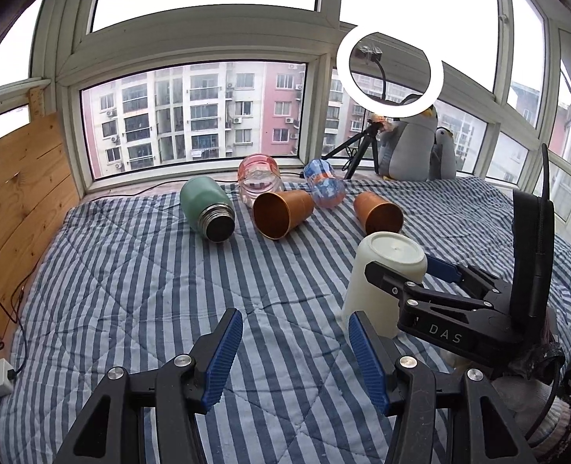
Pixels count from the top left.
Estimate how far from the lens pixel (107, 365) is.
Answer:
6.9 inches
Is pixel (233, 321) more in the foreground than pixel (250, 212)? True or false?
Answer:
true
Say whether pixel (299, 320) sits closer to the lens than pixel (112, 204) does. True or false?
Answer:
true
